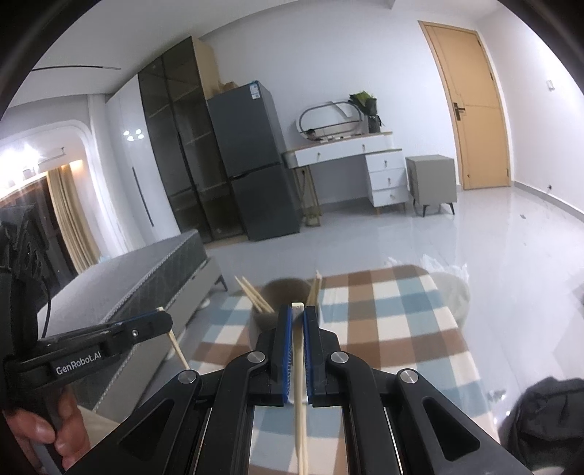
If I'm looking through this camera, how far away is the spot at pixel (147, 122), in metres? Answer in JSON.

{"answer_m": 1.7}

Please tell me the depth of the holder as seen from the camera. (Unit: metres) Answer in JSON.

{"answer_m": 0.3}

